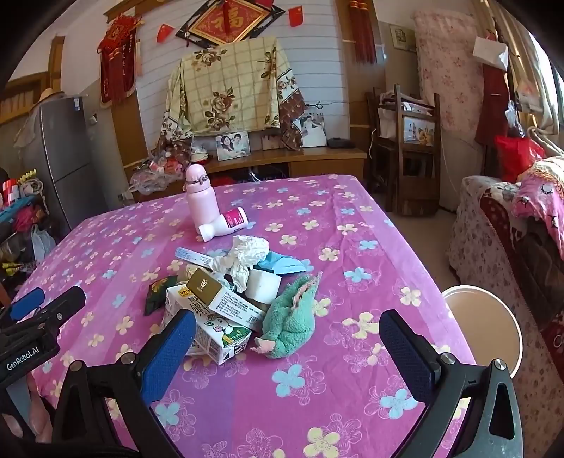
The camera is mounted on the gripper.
**Question:** Which is nearer in depth, the spot at (148, 116) or the spot at (411, 98)?
**Answer:** spot at (411, 98)

**Question:** distance camera the spot at (328, 413)
(Unit: meters) Just the number.
**Answer:** 0.177

**Question:** Given the spot at (123, 125) and the spot at (316, 389), return the one farther from the camera.
**Answer:** spot at (123, 125)

**Question:** Please determine how far apart the spot at (328, 413) and the spot at (148, 116) are. (Unit: meters) Just the number.
**Answer:** 2.151

**Question:** How far back from the lens is the spot at (202, 318) (meters)? Just the number.
**Answer:** 0.233

